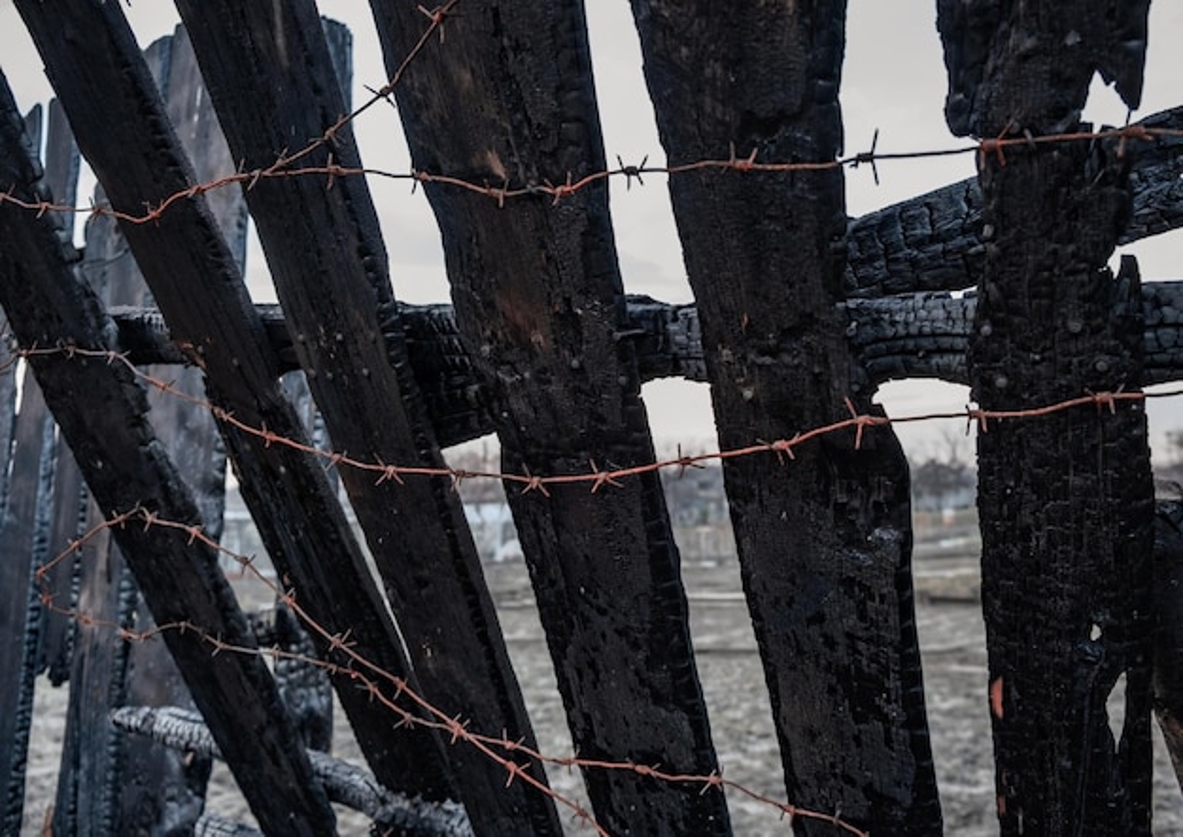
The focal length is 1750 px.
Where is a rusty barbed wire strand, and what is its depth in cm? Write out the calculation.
Location: (605, 478)
Edges: (0, 365), (1182, 393)
Span in the image = √((1182 − 0)² + (393 − 365)²) = 1182 px
Actual span ≈ 91.1 cm
Depth = focal length × actual span / span in the image = 1750 × 91.1 / 1182 = 134.9 cm
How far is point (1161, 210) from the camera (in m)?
1.261
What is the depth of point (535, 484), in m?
1.418
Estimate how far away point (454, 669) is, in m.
1.628
